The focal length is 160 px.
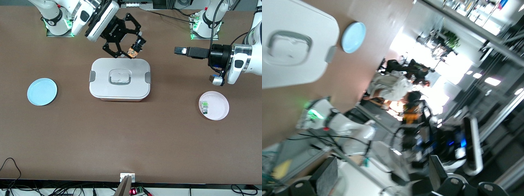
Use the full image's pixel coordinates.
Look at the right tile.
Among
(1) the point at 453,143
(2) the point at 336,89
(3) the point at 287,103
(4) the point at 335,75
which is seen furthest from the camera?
(2) the point at 336,89

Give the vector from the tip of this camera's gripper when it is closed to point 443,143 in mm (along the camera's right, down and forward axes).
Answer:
(109, 26, 156)

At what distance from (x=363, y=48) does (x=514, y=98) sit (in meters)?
1.223

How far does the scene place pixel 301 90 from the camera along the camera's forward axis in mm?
796

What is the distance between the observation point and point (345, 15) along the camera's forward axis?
2.466ft

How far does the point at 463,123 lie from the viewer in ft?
1.044

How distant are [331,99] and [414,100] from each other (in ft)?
2.966

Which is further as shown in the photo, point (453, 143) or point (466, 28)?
point (466, 28)

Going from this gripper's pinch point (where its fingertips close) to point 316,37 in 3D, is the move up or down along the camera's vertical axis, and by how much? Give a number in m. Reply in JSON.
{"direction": "up", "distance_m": 0.248}

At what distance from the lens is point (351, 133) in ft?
3.232

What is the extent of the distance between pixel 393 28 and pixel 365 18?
0.473 metres

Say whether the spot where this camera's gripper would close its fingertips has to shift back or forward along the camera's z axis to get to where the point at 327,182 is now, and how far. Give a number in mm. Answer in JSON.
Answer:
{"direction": "back", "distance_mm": 36}

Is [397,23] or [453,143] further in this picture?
[397,23]

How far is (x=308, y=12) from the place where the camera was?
401 millimetres

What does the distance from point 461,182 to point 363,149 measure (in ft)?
2.626

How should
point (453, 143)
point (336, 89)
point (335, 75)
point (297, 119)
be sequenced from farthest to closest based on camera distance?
point (336, 89)
point (335, 75)
point (297, 119)
point (453, 143)

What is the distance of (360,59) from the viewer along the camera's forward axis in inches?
45.37

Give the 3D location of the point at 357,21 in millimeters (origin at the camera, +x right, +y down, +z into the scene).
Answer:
(-199, -427, 856)

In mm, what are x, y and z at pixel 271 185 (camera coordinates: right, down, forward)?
(-935, 657, 1200)

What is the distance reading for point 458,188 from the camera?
0.320ft

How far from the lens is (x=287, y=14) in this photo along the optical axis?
1.178 ft

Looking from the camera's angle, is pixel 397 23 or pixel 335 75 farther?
pixel 397 23

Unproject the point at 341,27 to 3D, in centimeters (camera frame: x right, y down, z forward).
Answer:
(-25.8, -35.7, 77.2)

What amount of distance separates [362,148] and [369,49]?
2.361ft

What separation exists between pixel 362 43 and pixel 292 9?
708 millimetres

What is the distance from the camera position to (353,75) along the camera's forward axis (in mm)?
1231

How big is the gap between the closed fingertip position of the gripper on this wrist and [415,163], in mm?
185
